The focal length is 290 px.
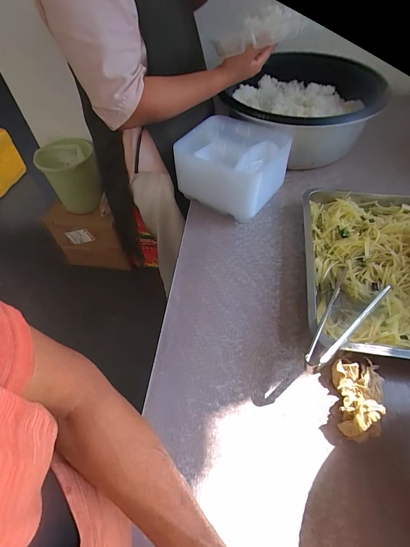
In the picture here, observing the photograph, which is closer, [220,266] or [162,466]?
[162,466]

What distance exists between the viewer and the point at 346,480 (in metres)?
0.378

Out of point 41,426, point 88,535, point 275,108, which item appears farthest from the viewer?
point 275,108

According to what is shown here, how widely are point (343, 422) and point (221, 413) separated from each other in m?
0.169

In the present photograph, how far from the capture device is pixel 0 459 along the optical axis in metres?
0.168

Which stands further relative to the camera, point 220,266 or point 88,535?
point 220,266

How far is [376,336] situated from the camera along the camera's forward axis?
458 millimetres

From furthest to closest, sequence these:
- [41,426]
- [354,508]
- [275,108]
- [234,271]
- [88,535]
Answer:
[275,108] → [234,271] → [354,508] → [88,535] → [41,426]

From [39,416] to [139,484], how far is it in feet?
0.359

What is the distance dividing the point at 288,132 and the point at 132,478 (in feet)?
2.117

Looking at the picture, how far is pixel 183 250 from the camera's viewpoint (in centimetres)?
62.1

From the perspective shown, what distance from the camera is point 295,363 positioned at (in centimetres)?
47.0

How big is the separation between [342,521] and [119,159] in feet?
2.575

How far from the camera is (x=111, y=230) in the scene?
136.8 cm

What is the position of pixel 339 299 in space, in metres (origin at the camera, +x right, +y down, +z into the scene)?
(0.242, 0.047, 0.528)

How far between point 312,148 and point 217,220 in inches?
10.28

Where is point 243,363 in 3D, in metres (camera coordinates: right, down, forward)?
(0.063, 0.146, 0.475)

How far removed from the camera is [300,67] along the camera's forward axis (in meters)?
0.751

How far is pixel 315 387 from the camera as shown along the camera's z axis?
2.517ft

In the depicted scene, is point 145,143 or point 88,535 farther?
point 145,143

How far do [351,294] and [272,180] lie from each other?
0.278 meters

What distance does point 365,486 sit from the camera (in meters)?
0.376

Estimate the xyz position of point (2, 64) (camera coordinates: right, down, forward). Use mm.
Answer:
(-901, -929, 1304)
